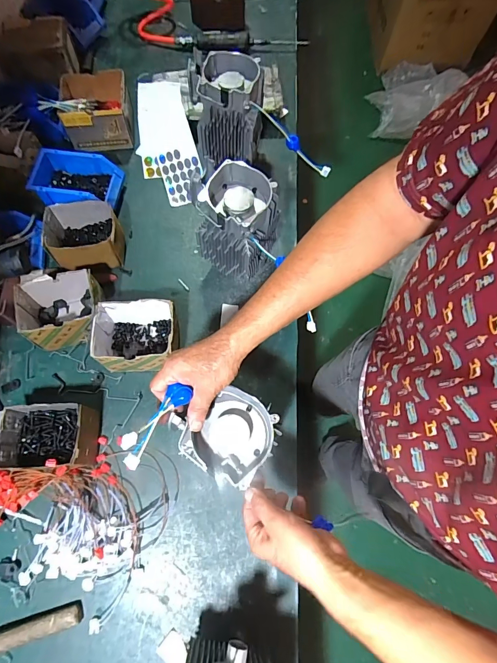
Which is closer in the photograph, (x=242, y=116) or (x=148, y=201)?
(x=242, y=116)

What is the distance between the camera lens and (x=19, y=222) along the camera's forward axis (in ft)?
2.371

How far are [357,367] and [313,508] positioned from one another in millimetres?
734

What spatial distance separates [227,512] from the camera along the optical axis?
0.619 meters

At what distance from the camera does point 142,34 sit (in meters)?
1.000

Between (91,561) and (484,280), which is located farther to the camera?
(91,561)

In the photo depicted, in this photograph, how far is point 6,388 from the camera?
2.174ft

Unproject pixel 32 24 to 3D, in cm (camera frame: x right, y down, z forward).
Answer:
(-49.3, -69.8, 79.7)

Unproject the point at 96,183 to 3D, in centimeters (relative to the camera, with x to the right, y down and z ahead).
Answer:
(-35.5, -34.2, 81.4)

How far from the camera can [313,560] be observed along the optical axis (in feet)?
1.212

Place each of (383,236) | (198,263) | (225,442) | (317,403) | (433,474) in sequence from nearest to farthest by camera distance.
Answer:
(433,474) < (383,236) < (225,442) < (198,263) < (317,403)

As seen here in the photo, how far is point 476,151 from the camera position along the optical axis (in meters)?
0.261

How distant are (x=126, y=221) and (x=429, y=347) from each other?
2.328ft

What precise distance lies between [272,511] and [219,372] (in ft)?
0.564

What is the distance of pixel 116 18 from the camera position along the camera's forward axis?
100.0cm

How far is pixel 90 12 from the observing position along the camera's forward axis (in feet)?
3.055

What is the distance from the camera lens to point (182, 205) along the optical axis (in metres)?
0.831

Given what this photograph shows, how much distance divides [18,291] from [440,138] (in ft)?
2.212

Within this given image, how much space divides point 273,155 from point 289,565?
891 millimetres

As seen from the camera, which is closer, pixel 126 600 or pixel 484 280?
pixel 484 280

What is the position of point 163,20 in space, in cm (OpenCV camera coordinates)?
(-24.6, -88.8, 102.8)

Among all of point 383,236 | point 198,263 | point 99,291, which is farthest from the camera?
point 198,263

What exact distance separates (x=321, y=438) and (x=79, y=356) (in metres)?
0.949
